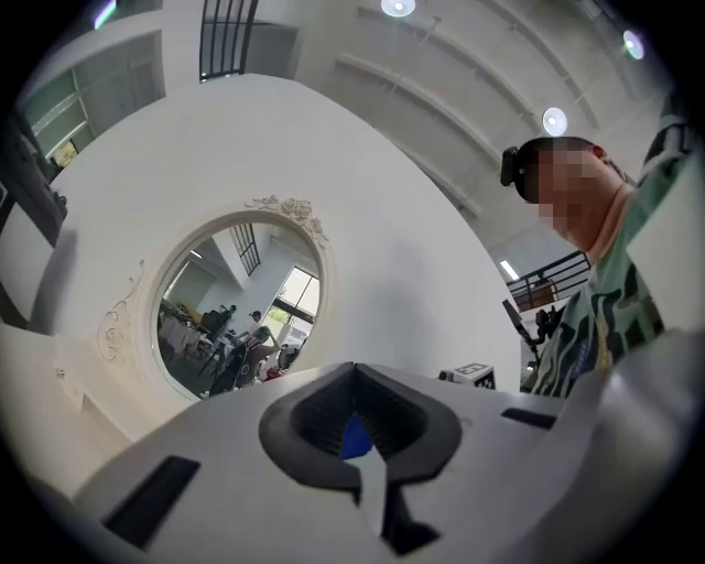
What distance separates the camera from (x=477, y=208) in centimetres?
421.8

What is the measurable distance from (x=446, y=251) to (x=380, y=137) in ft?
3.98

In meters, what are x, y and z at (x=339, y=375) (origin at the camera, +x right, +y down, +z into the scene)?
(-0.008, 0.057, 0.093)

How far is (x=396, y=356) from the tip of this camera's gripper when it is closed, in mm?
453

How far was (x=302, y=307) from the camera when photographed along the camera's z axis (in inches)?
18.04

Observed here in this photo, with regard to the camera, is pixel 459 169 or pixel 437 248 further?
pixel 459 169

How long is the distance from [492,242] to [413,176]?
4896 mm

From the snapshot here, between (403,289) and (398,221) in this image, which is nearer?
(403,289)

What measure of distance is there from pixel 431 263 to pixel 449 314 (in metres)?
0.25

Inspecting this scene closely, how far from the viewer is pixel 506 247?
3.90 metres

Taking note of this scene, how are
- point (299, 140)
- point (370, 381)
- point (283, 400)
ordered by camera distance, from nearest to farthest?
point (283, 400) → point (370, 381) → point (299, 140)

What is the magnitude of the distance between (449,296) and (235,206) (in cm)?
94.0

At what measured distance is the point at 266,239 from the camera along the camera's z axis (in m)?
0.51

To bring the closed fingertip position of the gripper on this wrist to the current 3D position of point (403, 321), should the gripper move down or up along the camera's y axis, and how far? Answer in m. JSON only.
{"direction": "down", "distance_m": 0.083}

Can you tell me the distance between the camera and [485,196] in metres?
3.88

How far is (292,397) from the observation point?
0.07m

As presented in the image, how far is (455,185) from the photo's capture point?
13.303 feet

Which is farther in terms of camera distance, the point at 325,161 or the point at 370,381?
the point at 325,161

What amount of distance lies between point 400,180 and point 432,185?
0.42 meters

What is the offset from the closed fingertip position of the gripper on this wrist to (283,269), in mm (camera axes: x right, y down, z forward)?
(-224, -95, 388)

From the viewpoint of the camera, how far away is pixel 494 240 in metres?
4.09

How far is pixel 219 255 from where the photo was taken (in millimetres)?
433

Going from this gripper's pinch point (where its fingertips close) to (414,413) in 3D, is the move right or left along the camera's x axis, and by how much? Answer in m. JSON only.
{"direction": "right", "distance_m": 0.019}

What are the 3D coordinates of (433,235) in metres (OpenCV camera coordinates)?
(0.453, -0.265, 0.857)

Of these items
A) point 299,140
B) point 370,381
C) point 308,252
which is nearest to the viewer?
point 370,381

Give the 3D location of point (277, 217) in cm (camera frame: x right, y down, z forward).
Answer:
(-25.0, -21.5, 50.3)

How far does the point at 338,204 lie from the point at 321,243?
241 mm
